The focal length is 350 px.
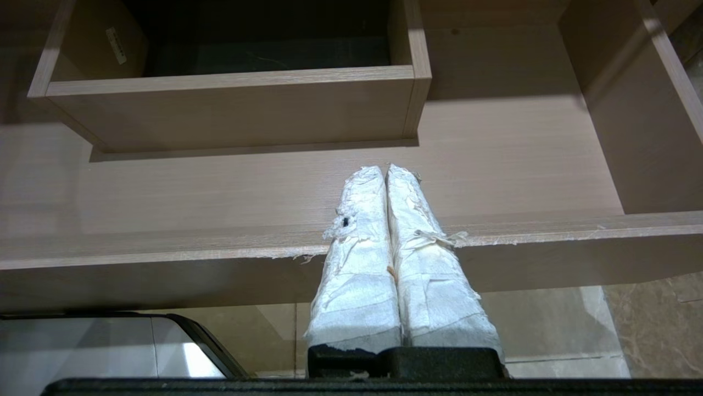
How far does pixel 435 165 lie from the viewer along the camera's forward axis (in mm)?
456

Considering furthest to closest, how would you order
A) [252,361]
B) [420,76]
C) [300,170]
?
[252,361]
[300,170]
[420,76]

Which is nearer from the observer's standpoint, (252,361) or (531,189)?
(531,189)

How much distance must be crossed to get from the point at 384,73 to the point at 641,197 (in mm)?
312

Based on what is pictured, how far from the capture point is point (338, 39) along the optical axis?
21.38 inches

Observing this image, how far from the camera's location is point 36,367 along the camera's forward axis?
387mm

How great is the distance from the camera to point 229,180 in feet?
1.499

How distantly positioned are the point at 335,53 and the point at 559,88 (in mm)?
323

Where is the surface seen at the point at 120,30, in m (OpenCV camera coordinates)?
(-0.315, -0.230, 0.474)

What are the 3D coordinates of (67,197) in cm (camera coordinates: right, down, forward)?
(-36.8, -0.3, 45.2)

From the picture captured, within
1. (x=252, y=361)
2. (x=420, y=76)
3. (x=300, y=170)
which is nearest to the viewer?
(x=420, y=76)

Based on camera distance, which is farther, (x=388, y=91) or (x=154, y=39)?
(x=154, y=39)

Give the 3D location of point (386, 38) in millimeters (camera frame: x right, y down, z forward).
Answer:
(51, -245, 535)

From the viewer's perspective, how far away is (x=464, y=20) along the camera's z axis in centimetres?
51.6

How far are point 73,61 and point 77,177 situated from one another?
0.149 m

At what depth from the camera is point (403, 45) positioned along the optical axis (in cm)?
41.2

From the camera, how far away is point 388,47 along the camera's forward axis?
1.735ft

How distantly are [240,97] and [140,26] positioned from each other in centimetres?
26.8

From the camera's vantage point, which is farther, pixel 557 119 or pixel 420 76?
pixel 557 119

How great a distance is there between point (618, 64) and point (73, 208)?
687 millimetres

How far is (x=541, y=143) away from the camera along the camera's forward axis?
46.0 centimetres

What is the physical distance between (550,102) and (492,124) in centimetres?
8.9

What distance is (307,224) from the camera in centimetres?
43.6
